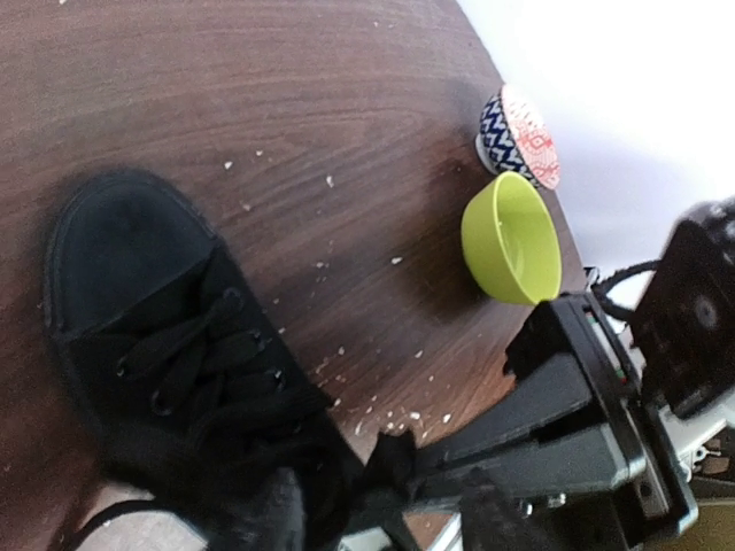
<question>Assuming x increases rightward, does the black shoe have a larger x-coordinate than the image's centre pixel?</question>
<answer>No</answer>
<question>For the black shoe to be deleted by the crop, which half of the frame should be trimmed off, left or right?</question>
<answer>Left</answer>
